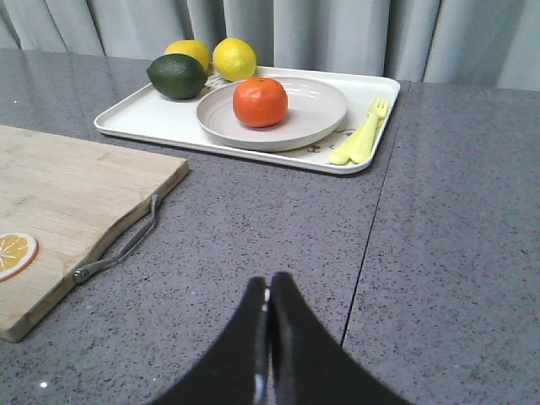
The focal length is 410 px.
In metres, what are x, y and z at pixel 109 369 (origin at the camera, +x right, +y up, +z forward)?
(-0.110, -0.118, 0.280)

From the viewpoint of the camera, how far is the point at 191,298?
0.32 meters

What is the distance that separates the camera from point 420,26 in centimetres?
61.8

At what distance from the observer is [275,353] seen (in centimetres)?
9.3

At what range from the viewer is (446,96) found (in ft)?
1.93

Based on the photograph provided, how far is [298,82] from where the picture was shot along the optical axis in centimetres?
62.9

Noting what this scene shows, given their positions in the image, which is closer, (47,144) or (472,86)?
(47,144)

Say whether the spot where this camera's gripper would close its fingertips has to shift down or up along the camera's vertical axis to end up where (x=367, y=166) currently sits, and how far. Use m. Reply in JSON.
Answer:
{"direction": "up", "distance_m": 0.061}

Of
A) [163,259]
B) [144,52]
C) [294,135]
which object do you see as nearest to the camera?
[163,259]

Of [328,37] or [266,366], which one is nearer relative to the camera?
[266,366]

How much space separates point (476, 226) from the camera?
0.36 meters

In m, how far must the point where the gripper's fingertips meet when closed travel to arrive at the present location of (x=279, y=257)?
0.23

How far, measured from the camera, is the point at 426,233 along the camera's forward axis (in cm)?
36.2

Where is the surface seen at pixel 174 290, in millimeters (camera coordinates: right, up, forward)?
(-78, -77, 329)

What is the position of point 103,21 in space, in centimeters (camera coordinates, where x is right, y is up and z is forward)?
(-33.4, 33.9, 82.0)

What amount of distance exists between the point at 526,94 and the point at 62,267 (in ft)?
1.99

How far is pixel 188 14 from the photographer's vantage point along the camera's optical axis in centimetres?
76.8

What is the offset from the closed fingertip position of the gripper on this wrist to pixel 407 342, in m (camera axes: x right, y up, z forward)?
(0.089, -0.068, 0.160)

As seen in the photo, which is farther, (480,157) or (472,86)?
(472,86)

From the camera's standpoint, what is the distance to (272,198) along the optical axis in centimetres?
41.9

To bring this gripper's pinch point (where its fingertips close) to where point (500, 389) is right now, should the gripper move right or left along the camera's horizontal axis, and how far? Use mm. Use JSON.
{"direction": "right", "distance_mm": 135}

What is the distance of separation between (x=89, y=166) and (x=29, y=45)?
0.64 m

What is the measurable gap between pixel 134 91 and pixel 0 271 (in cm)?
43.3

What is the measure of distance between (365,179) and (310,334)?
36.7cm

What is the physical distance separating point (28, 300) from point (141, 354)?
0.329 ft

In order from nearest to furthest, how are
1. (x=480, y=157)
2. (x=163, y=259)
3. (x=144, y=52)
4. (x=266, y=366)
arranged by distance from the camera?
1. (x=266, y=366)
2. (x=163, y=259)
3. (x=480, y=157)
4. (x=144, y=52)

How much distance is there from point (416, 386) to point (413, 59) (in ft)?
1.74
